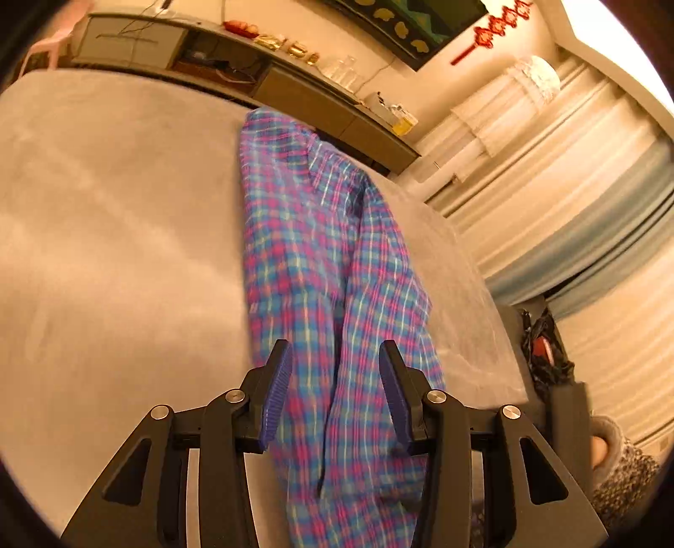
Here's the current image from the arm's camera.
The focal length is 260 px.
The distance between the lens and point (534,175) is 144.1 centimetres.
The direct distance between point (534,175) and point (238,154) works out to 212.8 centimetres.
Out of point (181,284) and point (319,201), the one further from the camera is point (319,201).
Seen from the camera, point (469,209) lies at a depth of 189.5 centimetres.
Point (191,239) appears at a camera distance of 19.5 centimetres.
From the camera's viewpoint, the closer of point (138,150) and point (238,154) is point (138,150).
